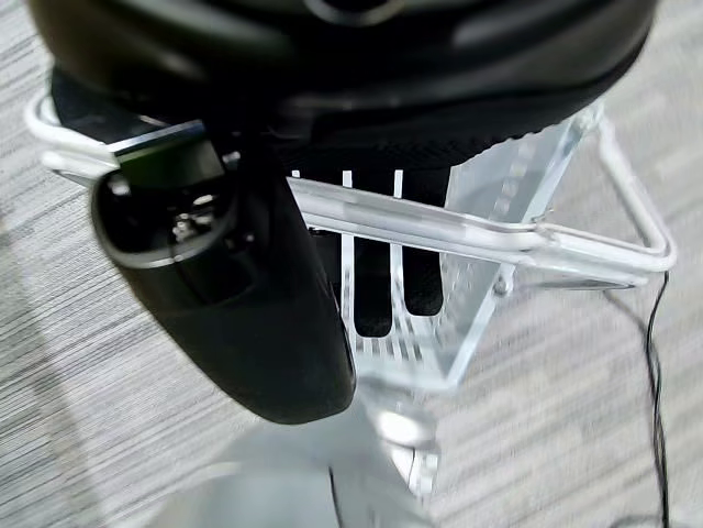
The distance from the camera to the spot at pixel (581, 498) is 22.0 in.
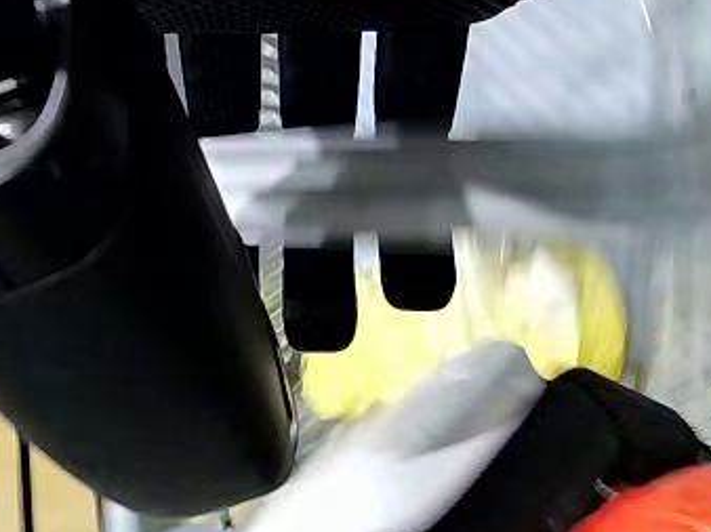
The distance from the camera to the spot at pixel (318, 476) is 5.6 in.
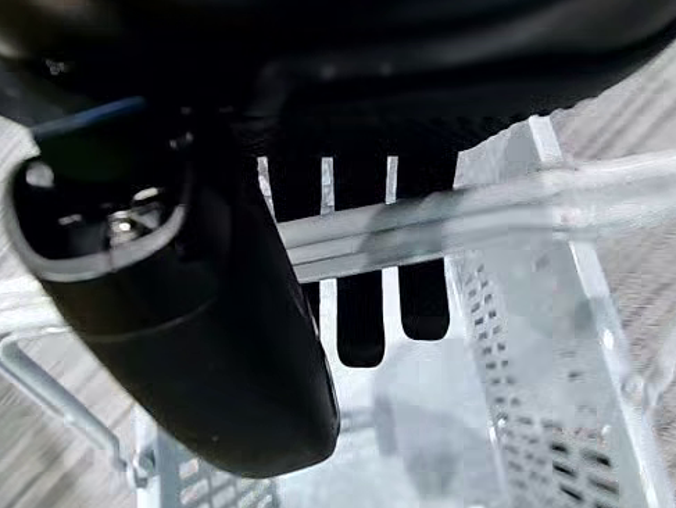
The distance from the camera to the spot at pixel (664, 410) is 19.9 in.
